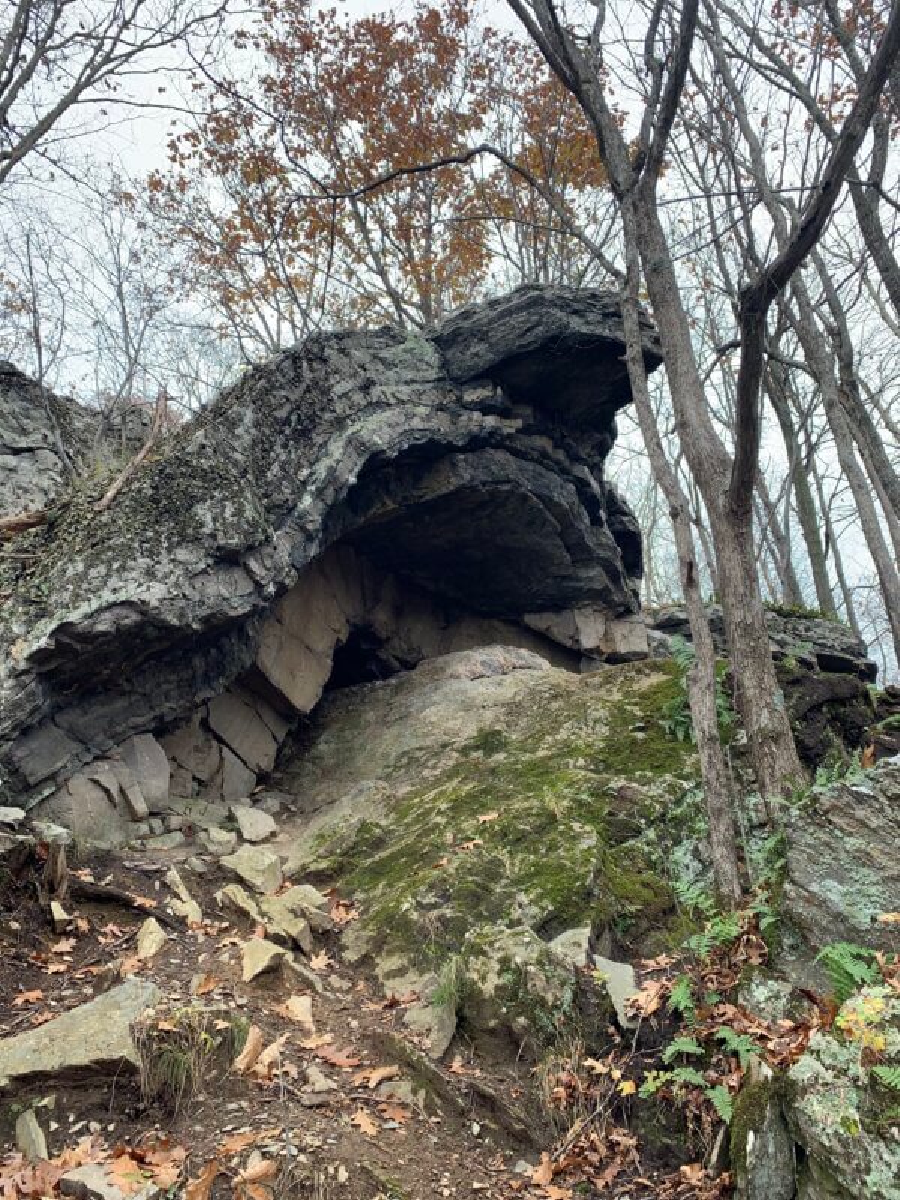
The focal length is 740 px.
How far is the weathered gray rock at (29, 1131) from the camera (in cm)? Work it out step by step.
Edges: (25, 1109), (38, 1161)
Actual size ≈ 23.9 cm
Size in the image = sqrt((38 - 25)^2 + (1161 - 1109)^2) = 54 px
Distance from the camera = focal length * actual size / size in the image = 740 * 23.9 / 54 = 327.5 cm
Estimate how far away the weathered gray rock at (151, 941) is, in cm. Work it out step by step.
Edges: (149, 917), (149, 960)
Actual size ≈ 28.7 cm
Size in the image = 960 - 917 = 43 px
Distance from the camera = focal length * actual size / size in the image = 740 * 28.7 / 43 = 493.9 cm
